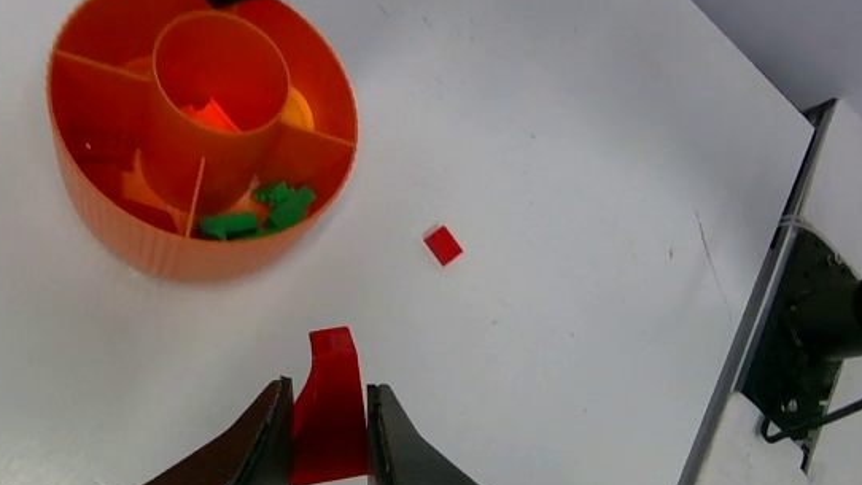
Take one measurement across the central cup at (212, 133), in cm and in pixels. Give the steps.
Physical size ≈ 10.3 cm
Edges: (203, 214), (228, 12)
Size in the image = √((228 − 203)² + (214 − 12)²) = 204 px
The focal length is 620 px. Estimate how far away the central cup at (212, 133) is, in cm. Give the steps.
Distance from the camera = focal length × physical size ÷ size in the image = 620 × 10.3 ÷ 204 = 31.3 cm
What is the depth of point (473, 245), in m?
0.453
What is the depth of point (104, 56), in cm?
31.6
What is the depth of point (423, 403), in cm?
41.1
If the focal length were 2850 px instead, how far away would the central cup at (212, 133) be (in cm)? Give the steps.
Distance from the camera = focal length × physical size ÷ size in the image = 2850 × 10.3 ÷ 204 = 143.9 cm
